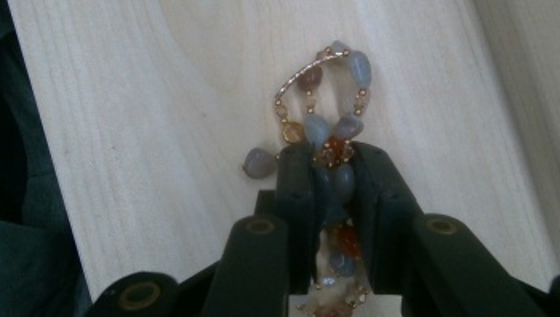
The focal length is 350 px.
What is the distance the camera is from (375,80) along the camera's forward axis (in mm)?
109

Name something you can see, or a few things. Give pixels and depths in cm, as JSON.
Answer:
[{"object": "pale wooden table", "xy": [157, 76], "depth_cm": 11.4}]

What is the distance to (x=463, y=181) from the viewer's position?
4.24 inches

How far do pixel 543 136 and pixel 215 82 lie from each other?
106 millimetres

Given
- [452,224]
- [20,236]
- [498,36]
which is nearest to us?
[452,224]

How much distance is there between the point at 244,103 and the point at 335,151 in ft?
0.126

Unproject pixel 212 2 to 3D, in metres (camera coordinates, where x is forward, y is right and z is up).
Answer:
(0.113, -0.022, 0.051)

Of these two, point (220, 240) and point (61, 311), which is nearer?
point (220, 240)

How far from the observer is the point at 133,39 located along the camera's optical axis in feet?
0.378

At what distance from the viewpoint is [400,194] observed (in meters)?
0.071

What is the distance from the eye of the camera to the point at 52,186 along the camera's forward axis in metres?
0.226

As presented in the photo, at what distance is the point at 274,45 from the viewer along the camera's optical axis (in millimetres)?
111

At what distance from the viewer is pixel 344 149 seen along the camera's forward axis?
0.294 ft

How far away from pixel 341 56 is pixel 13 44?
8.57 inches

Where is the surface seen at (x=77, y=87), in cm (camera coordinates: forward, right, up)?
(11.7, -6.7, 2.4)

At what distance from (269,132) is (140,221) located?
51mm

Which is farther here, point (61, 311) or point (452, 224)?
point (61, 311)

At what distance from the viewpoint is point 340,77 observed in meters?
0.110
